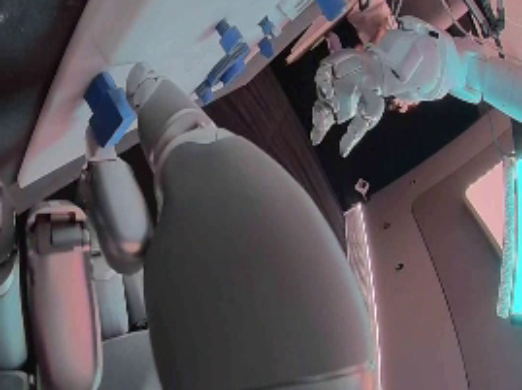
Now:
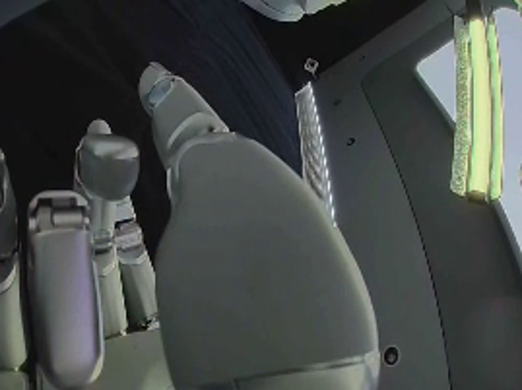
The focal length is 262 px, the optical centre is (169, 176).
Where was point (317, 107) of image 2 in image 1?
[366, 227]
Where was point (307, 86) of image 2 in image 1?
[357, 206]
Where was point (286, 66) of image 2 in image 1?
[338, 186]
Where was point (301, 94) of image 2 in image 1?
[350, 213]
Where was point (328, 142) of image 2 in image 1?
[377, 267]
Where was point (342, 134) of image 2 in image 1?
[391, 259]
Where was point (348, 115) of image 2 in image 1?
[397, 239]
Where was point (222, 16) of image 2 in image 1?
[284, 133]
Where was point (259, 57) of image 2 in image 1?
[315, 175]
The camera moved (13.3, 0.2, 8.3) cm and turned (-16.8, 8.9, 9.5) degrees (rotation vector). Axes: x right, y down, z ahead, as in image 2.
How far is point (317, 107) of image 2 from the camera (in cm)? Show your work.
In image 1: (366, 227)
Lens distortion: too large to triangulate
Depth ≈ 253.9 cm
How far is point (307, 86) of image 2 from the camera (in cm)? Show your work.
In image 1: (357, 206)
Lens distortion: too large to triangulate
Depth ≈ 294.7 cm
